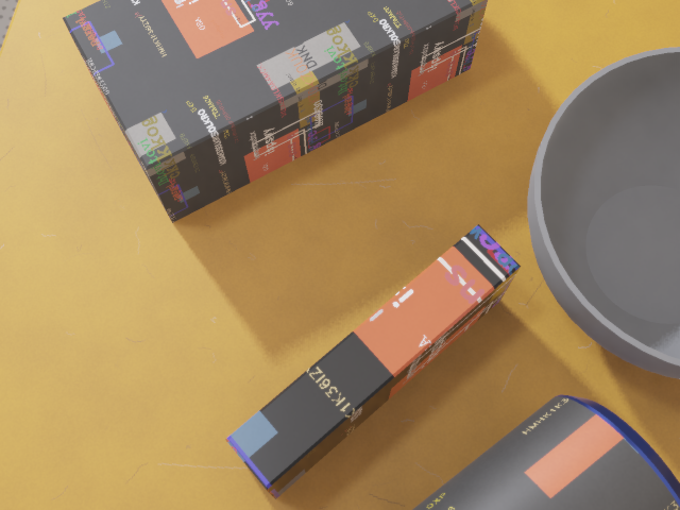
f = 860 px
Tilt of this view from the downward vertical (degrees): 20 deg
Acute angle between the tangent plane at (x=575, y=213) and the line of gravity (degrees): 55 deg
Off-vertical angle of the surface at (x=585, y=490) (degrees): 78 deg
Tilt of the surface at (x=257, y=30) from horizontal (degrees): 0 deg
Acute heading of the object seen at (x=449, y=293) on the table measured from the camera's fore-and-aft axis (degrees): 49 deg
